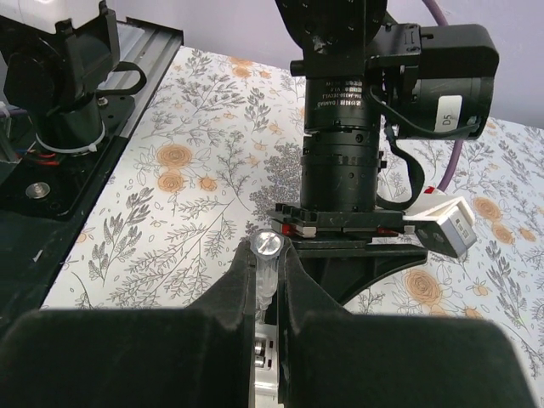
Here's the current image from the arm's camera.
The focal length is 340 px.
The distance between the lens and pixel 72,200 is 31 centimeters.
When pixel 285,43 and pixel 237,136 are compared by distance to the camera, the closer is pixel 237,136.
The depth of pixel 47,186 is 32 centimeters.
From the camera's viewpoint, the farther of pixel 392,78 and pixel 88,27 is pixel 88,27.
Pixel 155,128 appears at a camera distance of 40 centimeters.
